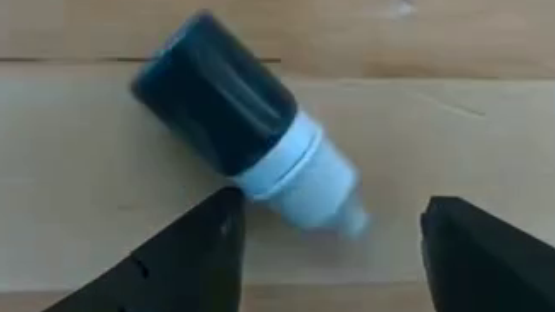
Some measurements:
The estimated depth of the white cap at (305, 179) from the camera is 0.10 meters.
